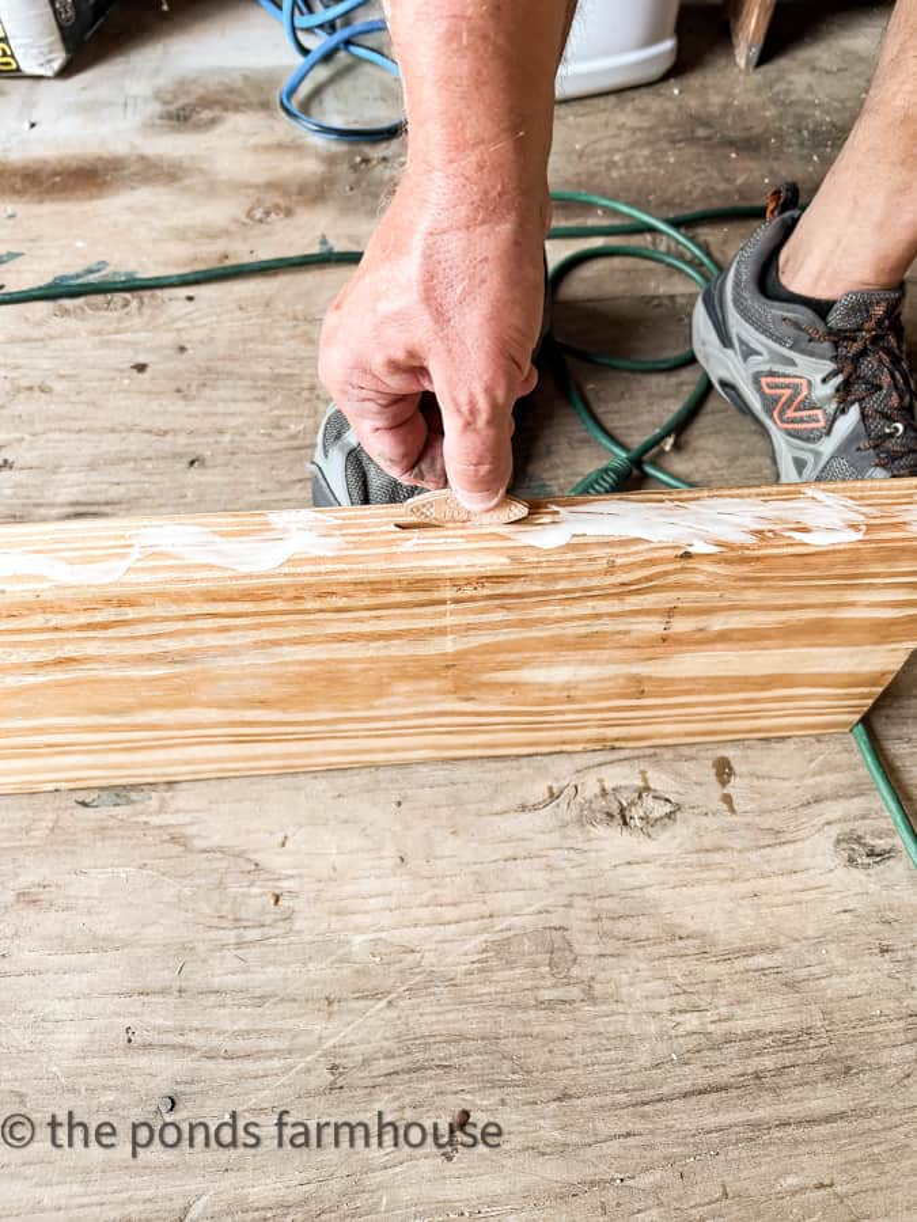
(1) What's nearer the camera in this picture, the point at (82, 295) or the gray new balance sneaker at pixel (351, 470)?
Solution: The gray new balance sneaker at pixel (351, 470)
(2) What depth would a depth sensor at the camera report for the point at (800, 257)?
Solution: 81.6 centimeters
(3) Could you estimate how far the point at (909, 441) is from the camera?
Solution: 77.4 centimeters
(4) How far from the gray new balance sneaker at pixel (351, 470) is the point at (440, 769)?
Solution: 17.7 centimeters
